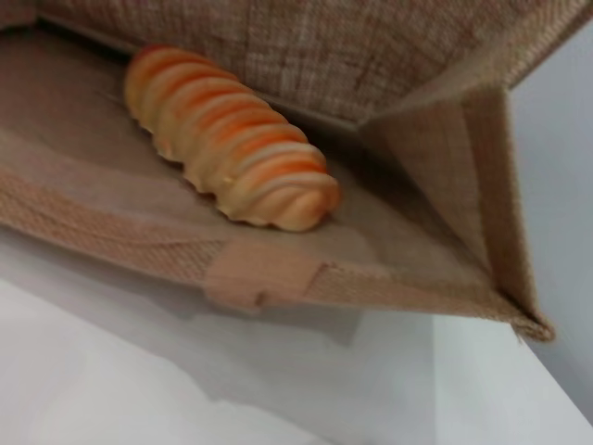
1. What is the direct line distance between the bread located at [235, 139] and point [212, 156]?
roughly 12 mm
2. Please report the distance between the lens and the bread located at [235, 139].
roughly 241 mm
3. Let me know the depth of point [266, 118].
roughly 252 mm
